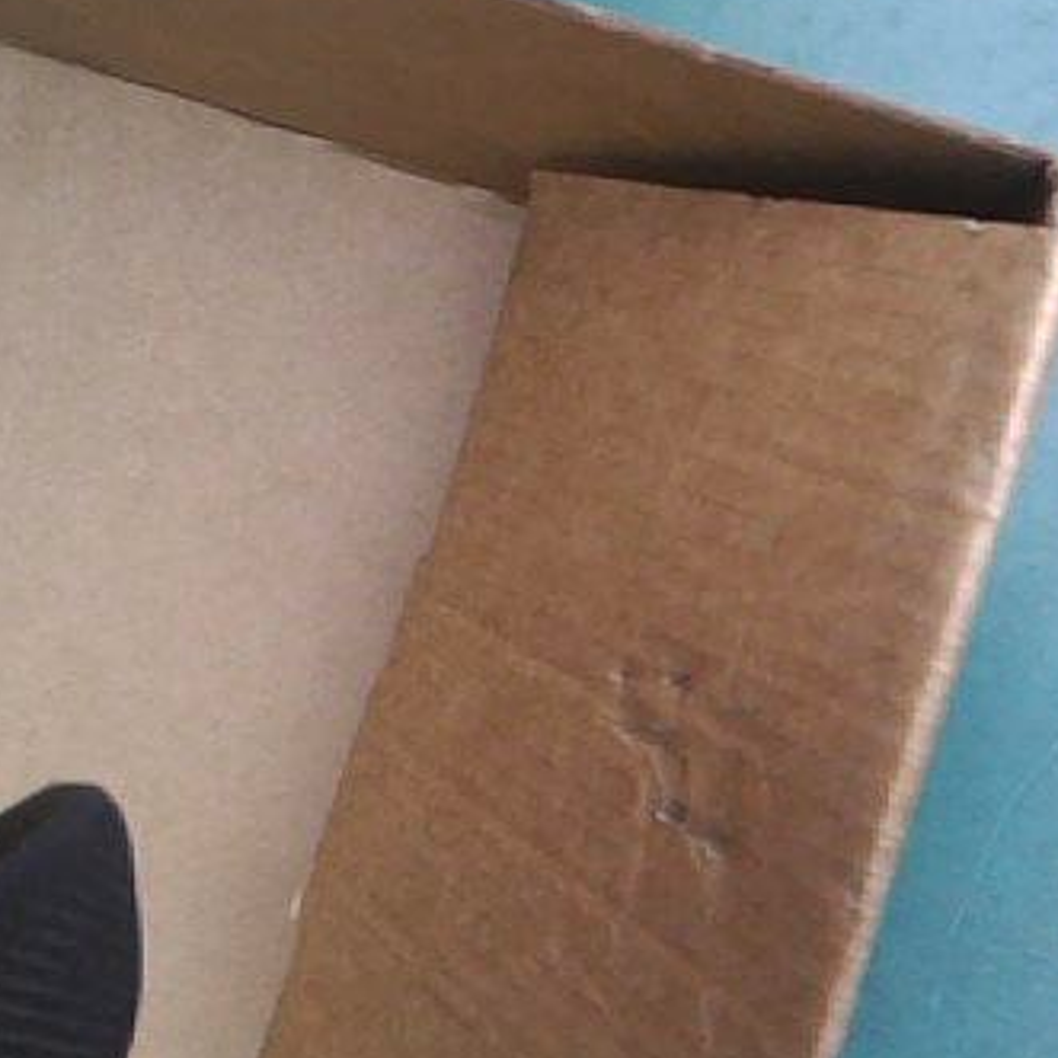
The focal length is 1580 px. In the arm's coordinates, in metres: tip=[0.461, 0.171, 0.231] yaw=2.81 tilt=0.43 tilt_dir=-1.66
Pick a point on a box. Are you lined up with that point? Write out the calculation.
Box: pixel (247, 340)
Where the gripper would land: (742, 818)
Error right in the image ≈ -0.094 m
Error up in the image ≈ 0.065 m
Image right, in the arm's axes = (cos(yaw), sin(yaw)) = (cos(2.81), sin(2.81)) = (-0.946, 0.326)
Image up, in the arm's axes = (-sin(yaw), cos(yaw)) = (-0.326, -0.946)
Move = error right × image right + error up × image up = -0.094 × (-0.946, 0.326) + 0.065 × (-0.326, -0.946) = (0.068, -0.092) m
Target = tip + move = (0.461, 0.171) + (0.068, -0.092) = (0.529, 0.079) m
Length of the move = √(0.068² + (-0.092)²) = 0.114 m
Lined up (within 0.02 m)? 0.114 ≥ 0.02, so no
